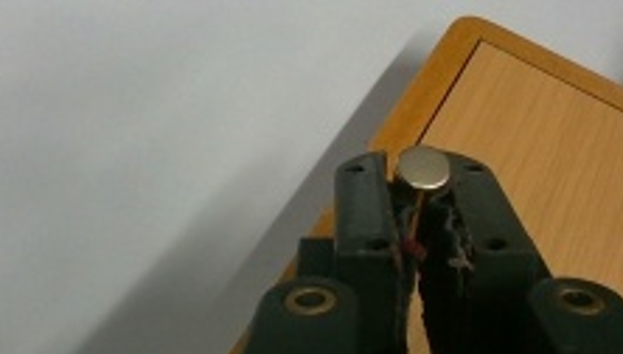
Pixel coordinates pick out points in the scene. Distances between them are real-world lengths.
Measured point to point, the spot at (x=287, y=254) and the spot at (x=576, y=231) are 6.4 centimeters apart.
Measured point to point, the small round metal disc at (x=425, y=169) and the spot at (x=354, y=153) are 7.3 centimeters apart.
Measured point to point, the spot at (x=506, y=15) and the spot at (x=514, y=341) are 15.4 centimeters apart.
